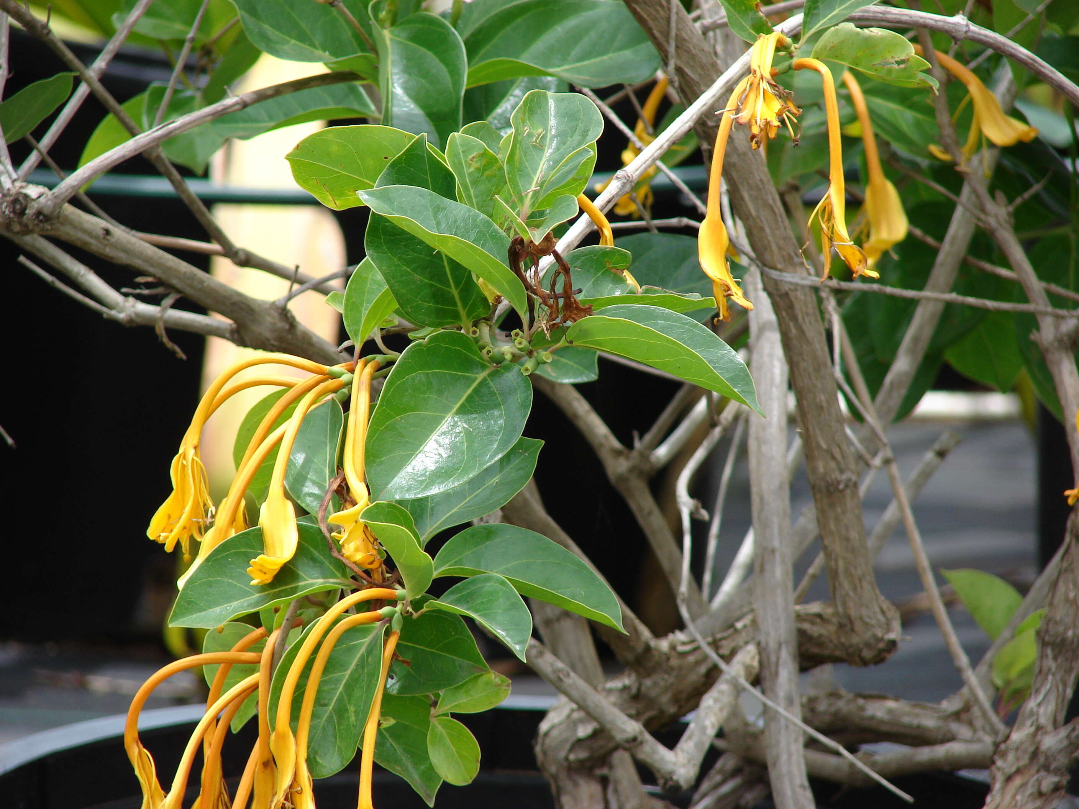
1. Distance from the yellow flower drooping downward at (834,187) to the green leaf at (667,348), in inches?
4.1 inches
